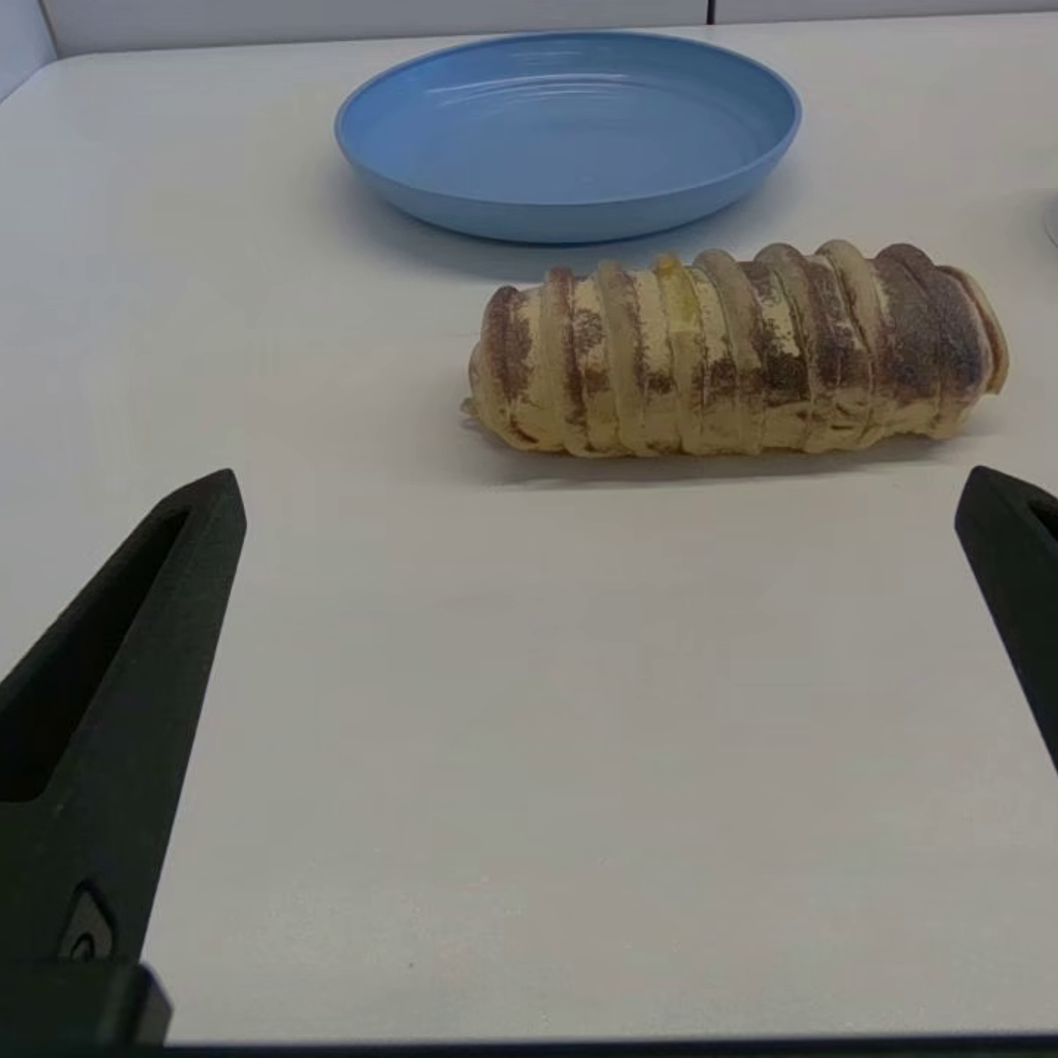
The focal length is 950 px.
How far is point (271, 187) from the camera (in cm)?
42.8
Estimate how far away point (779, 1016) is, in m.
0.16
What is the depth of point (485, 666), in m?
0.22
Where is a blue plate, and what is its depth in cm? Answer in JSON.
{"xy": [544, 137], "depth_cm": 44.8}
